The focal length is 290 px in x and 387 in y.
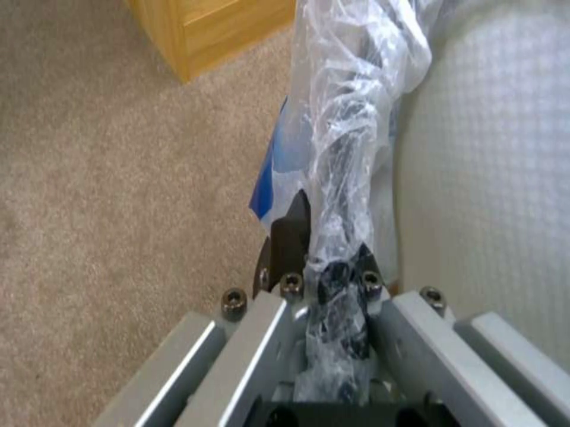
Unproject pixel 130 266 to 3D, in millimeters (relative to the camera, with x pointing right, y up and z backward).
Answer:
(-220, -56, -417)

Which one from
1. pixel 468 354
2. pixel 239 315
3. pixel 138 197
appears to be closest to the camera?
pixel 468 354

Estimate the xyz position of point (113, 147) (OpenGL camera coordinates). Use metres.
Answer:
(-0.290, 0.086, -0.493)

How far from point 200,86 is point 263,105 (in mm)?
129

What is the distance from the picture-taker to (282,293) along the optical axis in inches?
4.05

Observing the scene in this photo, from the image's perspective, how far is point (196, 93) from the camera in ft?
1.867

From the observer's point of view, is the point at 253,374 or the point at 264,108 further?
the point at 264,108

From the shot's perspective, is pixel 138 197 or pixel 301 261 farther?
pixel 138 197

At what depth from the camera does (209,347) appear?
8.3 cm

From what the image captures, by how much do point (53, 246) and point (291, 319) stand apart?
459 millimetres

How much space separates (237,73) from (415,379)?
1.970ft

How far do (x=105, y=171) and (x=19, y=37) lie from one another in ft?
1.056

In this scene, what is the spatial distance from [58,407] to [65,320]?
0.259 feet

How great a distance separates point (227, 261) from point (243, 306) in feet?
1.153

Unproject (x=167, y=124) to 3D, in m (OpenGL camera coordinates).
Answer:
(-0.212, 0.124, -0.528)

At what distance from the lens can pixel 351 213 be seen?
0.370ft

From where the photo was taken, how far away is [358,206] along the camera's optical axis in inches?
4.46

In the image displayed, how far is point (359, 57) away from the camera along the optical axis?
0.390 ft

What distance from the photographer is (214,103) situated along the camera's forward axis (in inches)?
22.20

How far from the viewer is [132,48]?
23.39 inches

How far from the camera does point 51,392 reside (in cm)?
34.4

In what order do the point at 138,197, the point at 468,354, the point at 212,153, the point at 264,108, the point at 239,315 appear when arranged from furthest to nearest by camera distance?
the point at 264,108
the point at 212,153
the point at 138,197
the point at 239,315
the point at 468,354

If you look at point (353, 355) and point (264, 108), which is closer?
point (353, 355)
